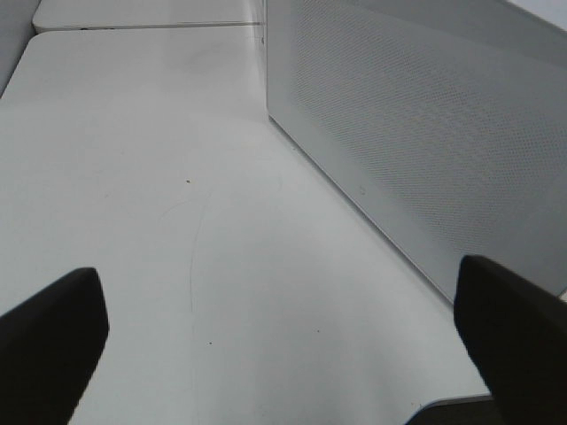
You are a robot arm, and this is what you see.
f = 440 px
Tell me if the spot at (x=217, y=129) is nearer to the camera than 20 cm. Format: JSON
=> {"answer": false}
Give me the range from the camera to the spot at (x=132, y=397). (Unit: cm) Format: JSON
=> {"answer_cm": 34}
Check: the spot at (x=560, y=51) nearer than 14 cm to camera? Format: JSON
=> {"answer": false}
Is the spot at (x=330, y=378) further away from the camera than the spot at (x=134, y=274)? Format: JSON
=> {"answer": false}
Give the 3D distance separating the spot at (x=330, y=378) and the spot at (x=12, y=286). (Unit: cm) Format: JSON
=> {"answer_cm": 29}
